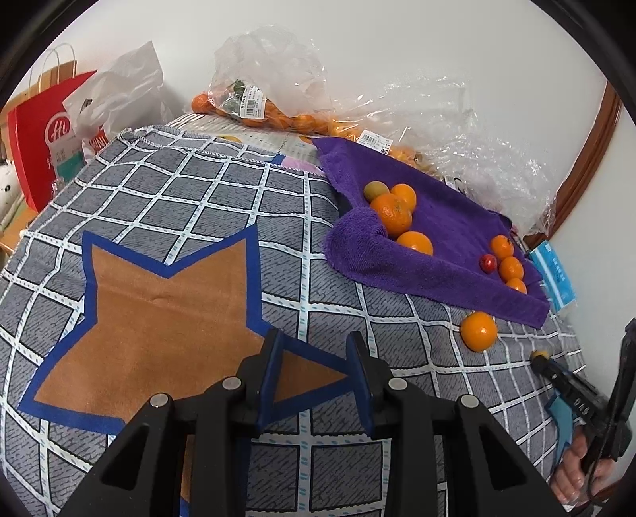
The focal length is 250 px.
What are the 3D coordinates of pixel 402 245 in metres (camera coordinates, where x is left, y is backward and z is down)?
(-0.058, -0.152, -0.020)

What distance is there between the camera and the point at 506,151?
0.962ft

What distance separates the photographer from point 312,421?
0.321ft

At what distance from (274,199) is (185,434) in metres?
0.184

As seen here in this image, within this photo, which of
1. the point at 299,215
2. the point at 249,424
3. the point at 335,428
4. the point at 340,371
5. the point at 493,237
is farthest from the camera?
the point at 493,237

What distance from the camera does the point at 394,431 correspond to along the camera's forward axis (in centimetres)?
6.4

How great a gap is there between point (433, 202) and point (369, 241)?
254 mm

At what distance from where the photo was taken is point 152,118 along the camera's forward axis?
12.14 inches

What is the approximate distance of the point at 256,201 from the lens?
0.630 ft

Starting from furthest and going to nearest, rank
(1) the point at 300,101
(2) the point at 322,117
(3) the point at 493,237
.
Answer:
(2) the point at 322,117 → (3) the point at 493,237 → (1) the point at 300,101

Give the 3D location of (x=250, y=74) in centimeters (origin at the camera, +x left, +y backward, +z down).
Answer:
(8.5, -23.6, -26.9)

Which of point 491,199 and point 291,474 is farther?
point 491,199

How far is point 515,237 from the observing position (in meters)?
0.405

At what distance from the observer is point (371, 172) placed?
0.284 meters

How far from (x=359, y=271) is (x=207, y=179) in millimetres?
158

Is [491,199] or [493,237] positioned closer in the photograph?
[493,237]

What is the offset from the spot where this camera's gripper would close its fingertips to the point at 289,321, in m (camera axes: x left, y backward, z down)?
(0.013, -0.002, -0.010)

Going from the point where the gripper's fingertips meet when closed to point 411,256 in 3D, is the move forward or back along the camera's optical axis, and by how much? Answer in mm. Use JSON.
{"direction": "forward", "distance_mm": 22}

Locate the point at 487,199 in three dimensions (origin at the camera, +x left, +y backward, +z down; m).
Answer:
(-0.344, -0.376, -0.152)

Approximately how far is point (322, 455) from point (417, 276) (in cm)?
13.0

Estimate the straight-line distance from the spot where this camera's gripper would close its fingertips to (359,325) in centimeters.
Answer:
3.2

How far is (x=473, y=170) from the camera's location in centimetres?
34.9

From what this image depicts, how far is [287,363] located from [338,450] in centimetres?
5.0

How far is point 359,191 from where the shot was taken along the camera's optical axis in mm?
188

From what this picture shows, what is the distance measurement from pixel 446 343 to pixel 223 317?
15.6 centimetres

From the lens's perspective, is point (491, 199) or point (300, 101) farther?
point (491, 199)

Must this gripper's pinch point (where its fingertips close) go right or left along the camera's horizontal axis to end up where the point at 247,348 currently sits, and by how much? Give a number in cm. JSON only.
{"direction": "left", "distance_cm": 3.3}
